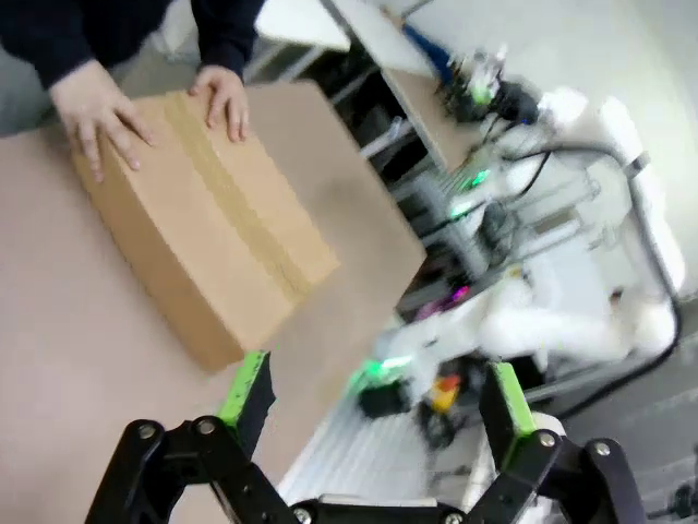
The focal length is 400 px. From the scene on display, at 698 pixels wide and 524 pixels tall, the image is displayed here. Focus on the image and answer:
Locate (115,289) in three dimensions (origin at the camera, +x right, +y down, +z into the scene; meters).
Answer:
(-0.292, 0.027, 0.436)

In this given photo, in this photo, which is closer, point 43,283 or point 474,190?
point 43,283

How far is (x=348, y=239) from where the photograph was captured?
853 millimetres

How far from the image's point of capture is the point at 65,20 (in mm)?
306

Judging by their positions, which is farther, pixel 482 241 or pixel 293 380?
pixel 482 241

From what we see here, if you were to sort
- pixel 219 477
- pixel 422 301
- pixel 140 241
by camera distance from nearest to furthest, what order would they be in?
1. pixel 219 477
2. pixel 140 241
3. pixel 422 301

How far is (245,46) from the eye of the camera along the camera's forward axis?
57.3 cm

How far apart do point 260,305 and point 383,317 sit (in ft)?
1.345

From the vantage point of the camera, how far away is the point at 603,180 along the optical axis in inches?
102.59

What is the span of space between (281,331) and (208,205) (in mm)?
241

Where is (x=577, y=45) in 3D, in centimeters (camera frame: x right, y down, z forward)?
(180.8, -176.4, 242.7)

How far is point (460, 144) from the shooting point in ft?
6.661

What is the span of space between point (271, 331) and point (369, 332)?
34.2 cm

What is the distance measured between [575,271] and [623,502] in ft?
6.525

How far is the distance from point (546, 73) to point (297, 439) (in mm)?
3246

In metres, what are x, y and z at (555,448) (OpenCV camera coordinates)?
(0.054, 0.047, 0.087)

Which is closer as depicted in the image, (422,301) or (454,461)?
(454,461)

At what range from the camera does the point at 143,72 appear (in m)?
1.687

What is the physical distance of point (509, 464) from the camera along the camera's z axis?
3.29 inches

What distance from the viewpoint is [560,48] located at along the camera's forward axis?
250.8cm

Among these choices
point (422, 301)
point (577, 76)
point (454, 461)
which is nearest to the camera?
point (454, 461)

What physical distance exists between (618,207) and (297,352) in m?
3.075

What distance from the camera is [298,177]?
805 mm
